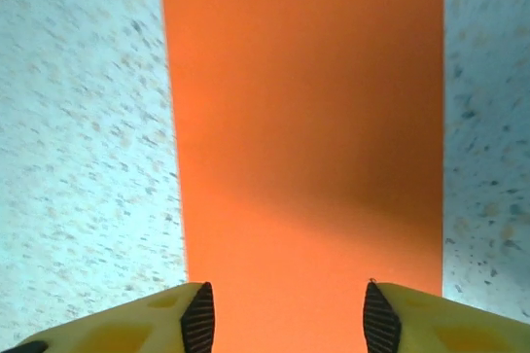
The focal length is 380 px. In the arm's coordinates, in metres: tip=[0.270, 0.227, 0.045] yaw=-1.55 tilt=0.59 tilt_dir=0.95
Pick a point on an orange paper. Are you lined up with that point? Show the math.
Orange paper: at (304, 27)
Where the gripper would land: (341, 253)
Gap right in the image ≈ -0.011 m
Gap up in the image ≈ 0.072 m
Image right, in the arm's axes = (cos(yaw), sin(yaw)) = (cos(-1.55), sin(-1.55)) = (0.021, -1.000)
Image up, in the arm's axes = (-sin(yaw), cos(yaw)) = (1.000, 0.021)
Move = gap right × image right + gap up × image up = -0.011 × (0.021, -1.000) + 0.072 × (1.000, 0.021) = (0.072, 0.013) m
Target = tip + move = (0.270, 0.227) + (0.072, 0.013) = (0.342, 0.240) m
Distance to move = √(0.072² + 0.013²) = 0.073 m
Lined up (within 0.02 m)? 0.073 ≥ 0.02, so no
